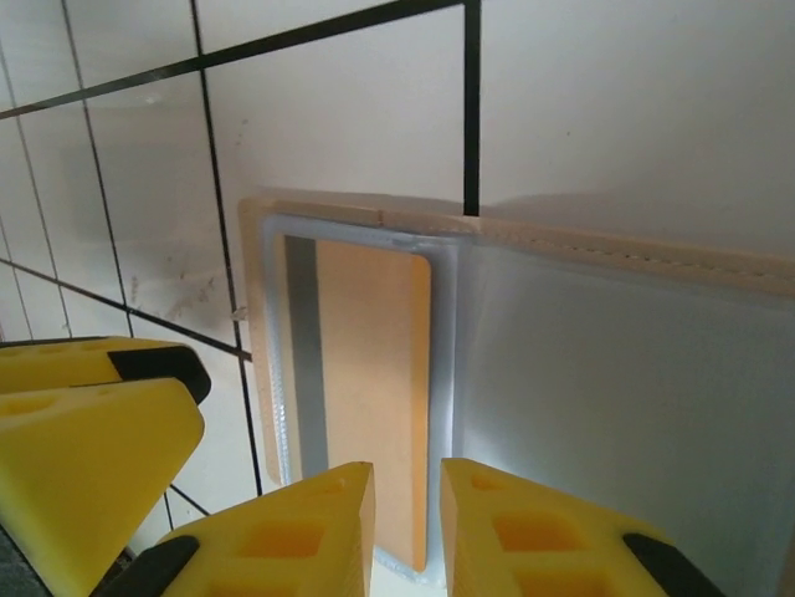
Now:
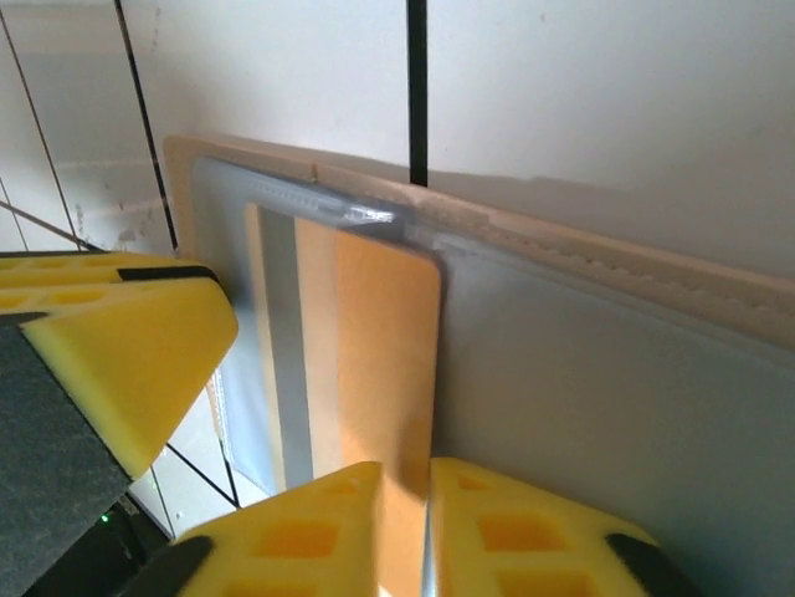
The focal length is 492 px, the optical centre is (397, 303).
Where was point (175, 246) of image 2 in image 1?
[234, 310]
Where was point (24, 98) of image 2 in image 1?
[94, 185]
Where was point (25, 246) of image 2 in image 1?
[66, 319]
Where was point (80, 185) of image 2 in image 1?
[139, 259]
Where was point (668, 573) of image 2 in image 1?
on the gripper
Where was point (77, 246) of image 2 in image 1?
[126, 315]
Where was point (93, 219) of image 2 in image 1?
[149, 289]
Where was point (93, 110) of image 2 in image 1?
[165, 190]
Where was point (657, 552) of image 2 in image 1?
on the gripper
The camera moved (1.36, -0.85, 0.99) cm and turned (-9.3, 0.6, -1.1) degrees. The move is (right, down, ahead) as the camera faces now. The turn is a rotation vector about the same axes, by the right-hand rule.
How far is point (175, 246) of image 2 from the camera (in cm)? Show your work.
Same point in image 1: (234, 310)
Lens distortion: small
With the camera's turn undone = (234, 310) rotated by (9.3, -0.6, 1.1) degrees = (227, 226)
Parallax in x = 227 − 175 = 52 px
Pixels from centre = 227 − 397 = -170 px
Depth = (focal length × move right − pixels from centre × move ahead) ÷ parallax = (492 × 1.36 − (-170) × 0.99) ÷ 52 = (669.12 − (-168.3)) ÷ 52 = 837.42 ÷ 52 = 16.1 cm
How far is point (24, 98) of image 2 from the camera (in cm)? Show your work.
Same point in image 1: (94, 185)
Lens distortion: small
With the camera's turn undone = (94, 185) rotated by (9.3, -0.6, 1.1) degrees = (73, 89)
Parallax in x = 73 − 24 = 49 px
Pixels from centre = 73 − 397 = -324 px
Depth = (focal length × move right − pixels from centre × move ahead) ÷ parallax = (492 × 1.36 − (-324) × 0.99) ÷ 49 = (669.12 − (-320.76)) ÷ 49 = 989.88 ÷ 49 = 20.2 cm
